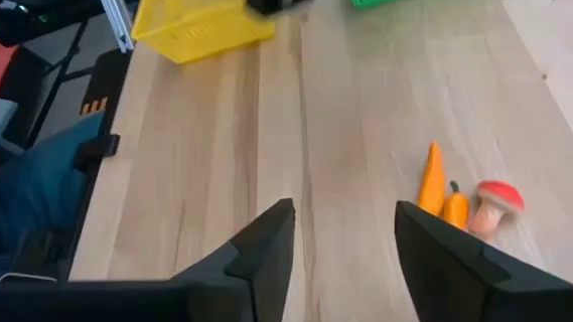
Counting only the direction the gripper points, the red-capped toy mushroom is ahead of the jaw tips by 8 cm.
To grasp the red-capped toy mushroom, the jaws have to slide right.
